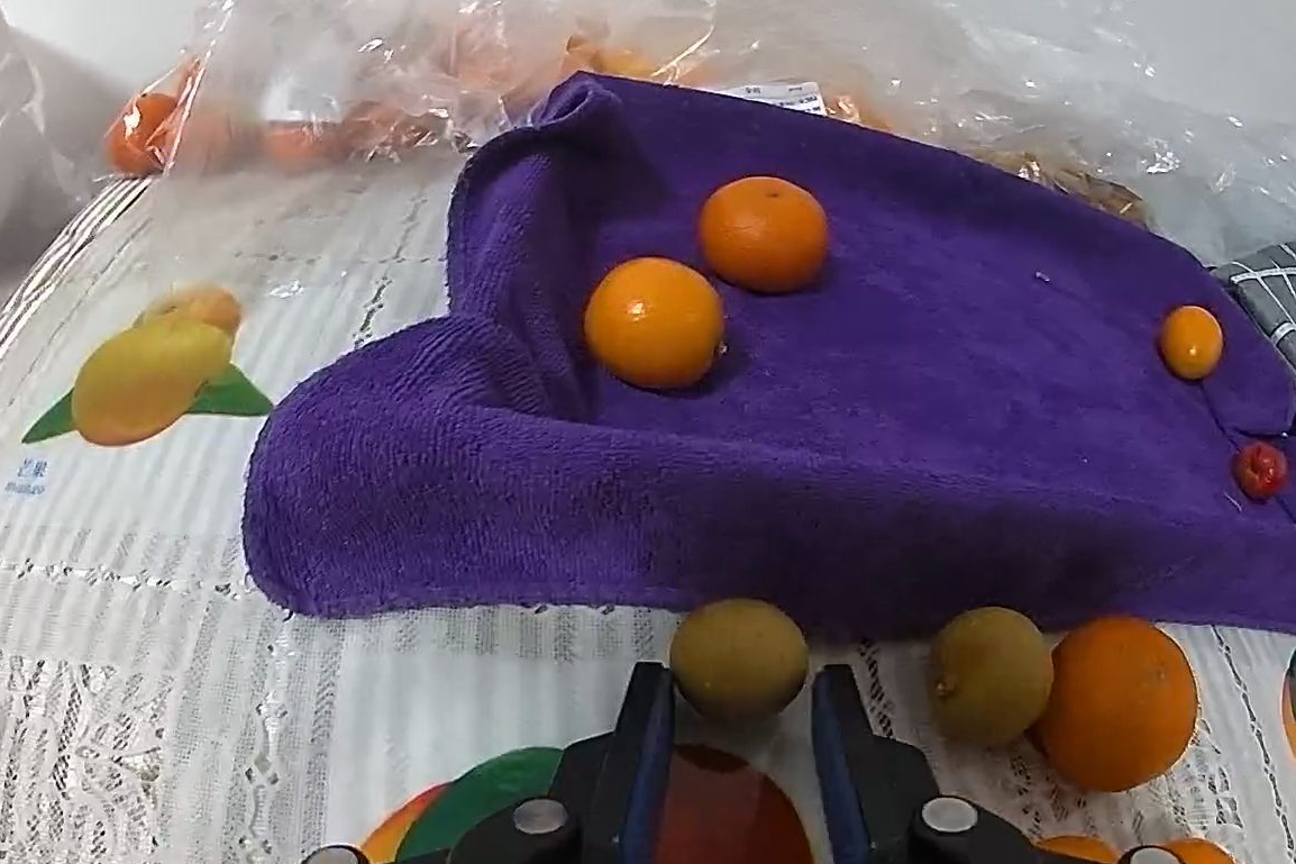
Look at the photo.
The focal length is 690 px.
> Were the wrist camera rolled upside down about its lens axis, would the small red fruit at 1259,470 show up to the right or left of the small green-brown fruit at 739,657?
left
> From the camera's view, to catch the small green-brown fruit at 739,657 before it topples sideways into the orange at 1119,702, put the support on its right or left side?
right
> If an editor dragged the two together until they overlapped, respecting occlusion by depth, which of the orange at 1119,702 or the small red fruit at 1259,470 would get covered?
the small red fruit
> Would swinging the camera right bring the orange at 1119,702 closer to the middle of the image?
yes
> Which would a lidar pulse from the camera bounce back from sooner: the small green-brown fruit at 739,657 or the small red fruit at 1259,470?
the small green-brown fruit
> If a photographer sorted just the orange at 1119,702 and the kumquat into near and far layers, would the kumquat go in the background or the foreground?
the background
